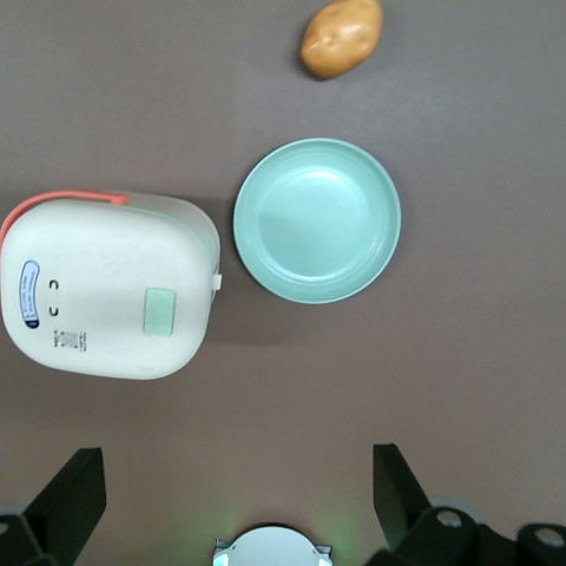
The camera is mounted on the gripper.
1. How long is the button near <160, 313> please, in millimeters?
Roughly 43 millimeters at its longest.
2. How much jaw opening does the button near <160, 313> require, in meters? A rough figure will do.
0.03 meters wide.
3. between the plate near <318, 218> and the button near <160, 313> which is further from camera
The plate is deeper.
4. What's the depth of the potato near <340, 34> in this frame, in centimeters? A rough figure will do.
About 46 centimeters.
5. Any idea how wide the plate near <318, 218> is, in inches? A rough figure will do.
8 inches, roughly.
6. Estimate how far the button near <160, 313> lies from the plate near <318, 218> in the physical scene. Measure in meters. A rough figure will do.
Straight line: 0.25 meters.
